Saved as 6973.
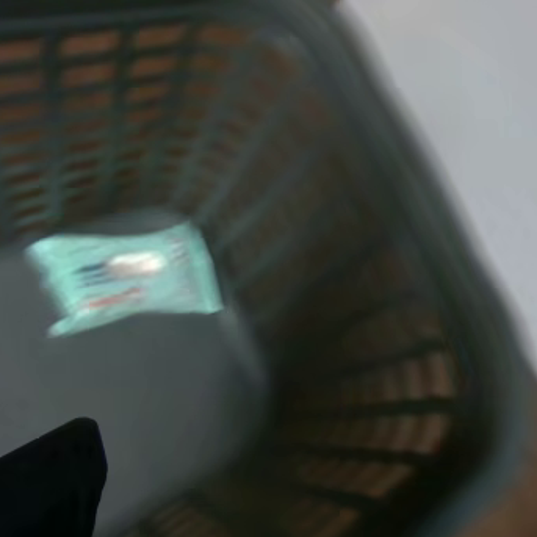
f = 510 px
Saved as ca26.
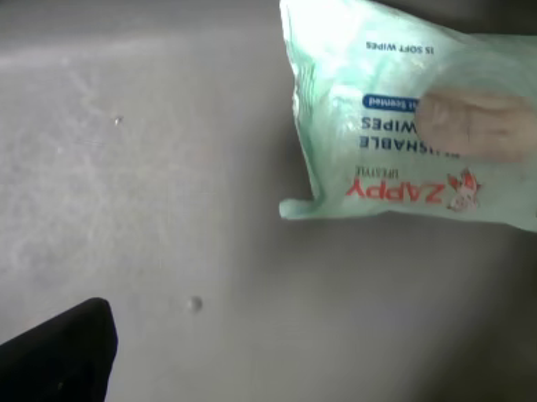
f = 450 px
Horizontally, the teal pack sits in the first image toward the left.
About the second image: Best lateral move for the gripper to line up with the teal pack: right.
